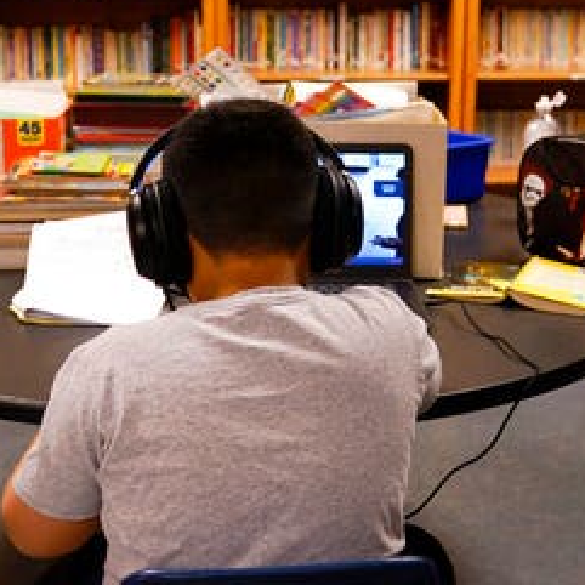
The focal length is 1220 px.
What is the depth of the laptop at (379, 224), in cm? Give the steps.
Edge pixels: (408, 145), (408, 304)
Real span ≈ 26.1 cm
Span in pixels = 304 - 145 = 159 px
Depth = focal length * real span / span in pixels = 1220 * 26.1 / 159 = 200.3 cm
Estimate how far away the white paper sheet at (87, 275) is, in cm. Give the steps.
Edge pixels: (11, 298), (165, 298)
Real span ≈ 24.3 cm
Span in pixels = 165 - 11 = 154 px
Depth = focal length * real span / span in pixels = 1220 * 24.3 / 154 = 192.5 cm
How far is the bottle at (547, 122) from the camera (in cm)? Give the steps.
Edge pixels: (564, 91), (522, 147)
Real span ≈ 18.2 cm
Span in pixels = sqrt((564 - 522)^2 + (147 - 91)^2) = 70 px
Depth = focal length * real span / span in pixels = 1220 * 18.2 / 70 = 317.2 cm
